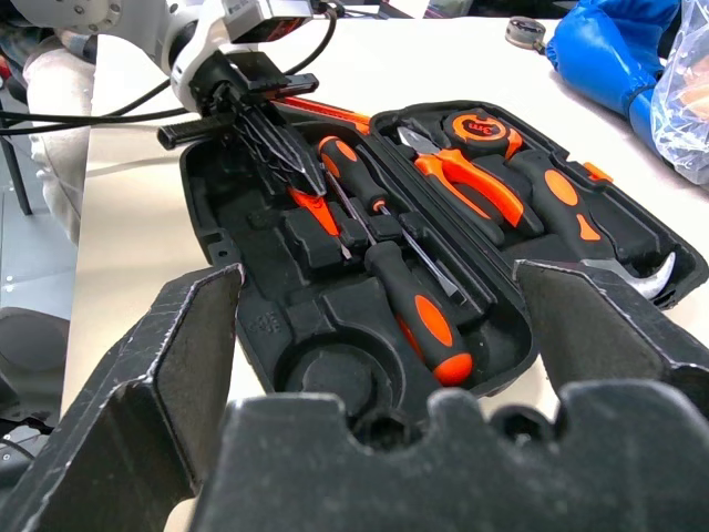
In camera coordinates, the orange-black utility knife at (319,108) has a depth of 376 mm.
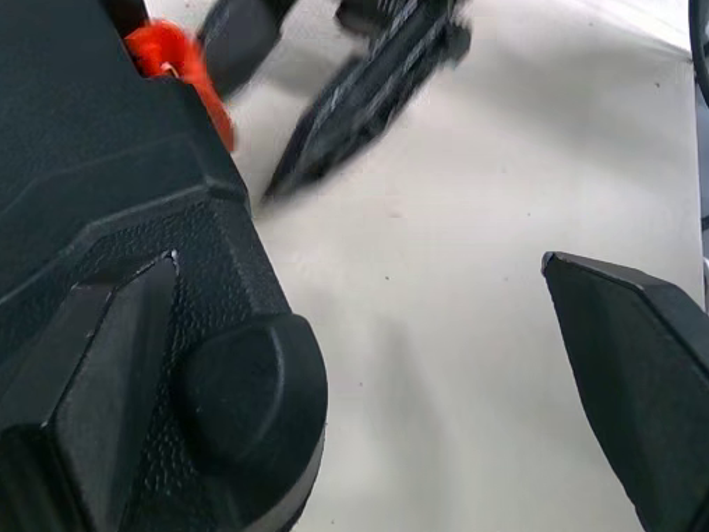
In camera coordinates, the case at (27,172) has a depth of 110 mm.
